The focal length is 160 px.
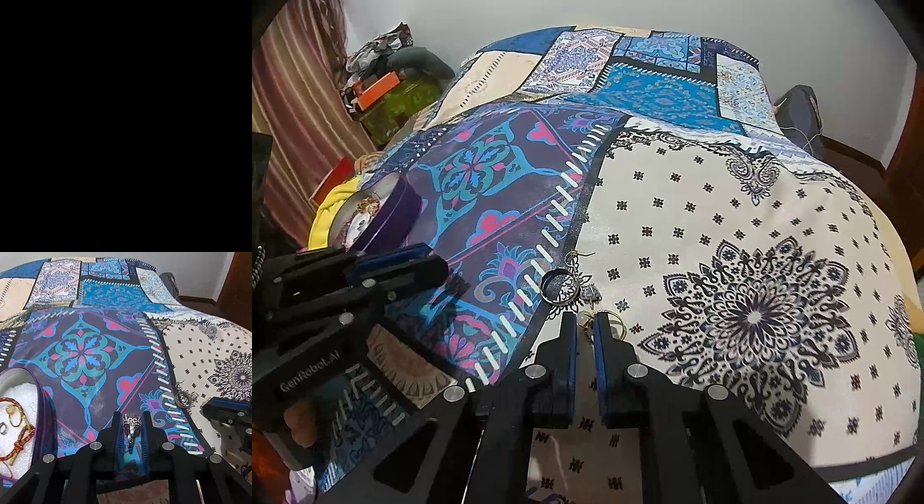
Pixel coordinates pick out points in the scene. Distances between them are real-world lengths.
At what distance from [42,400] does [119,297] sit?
427 millimetres

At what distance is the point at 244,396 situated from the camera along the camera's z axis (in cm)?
15.9

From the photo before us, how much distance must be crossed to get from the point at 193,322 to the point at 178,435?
0.20 meters

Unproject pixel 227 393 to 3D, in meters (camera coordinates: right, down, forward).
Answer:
(0.135, 0.021, 0.174)

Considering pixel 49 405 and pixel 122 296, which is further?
pixel 122 296

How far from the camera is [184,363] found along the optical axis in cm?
19.5

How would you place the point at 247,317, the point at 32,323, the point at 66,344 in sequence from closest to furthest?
the point at 66,344 < the point at 32,323 < the point at 247,317

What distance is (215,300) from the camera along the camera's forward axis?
1.72 metres

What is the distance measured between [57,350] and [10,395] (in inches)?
3.06

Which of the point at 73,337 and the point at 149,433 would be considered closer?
the point at 149,433

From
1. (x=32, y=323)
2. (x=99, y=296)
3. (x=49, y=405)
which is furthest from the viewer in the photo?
(x=99, y=296)

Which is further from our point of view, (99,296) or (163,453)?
(99,296)

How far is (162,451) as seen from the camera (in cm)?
7.4

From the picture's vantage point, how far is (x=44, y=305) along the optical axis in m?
0.29

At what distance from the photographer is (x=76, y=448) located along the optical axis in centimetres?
11.8

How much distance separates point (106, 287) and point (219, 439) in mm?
530

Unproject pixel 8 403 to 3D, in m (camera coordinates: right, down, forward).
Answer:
(-0.102, 0.022, 0.104)

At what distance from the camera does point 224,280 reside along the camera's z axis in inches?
55.54

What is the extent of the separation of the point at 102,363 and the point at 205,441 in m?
0.14

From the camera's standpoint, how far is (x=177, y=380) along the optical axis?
0.600 feet

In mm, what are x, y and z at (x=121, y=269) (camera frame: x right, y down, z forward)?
(-23, -442, 517)

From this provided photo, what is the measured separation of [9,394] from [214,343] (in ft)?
0.97

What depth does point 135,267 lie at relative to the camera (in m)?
0.54
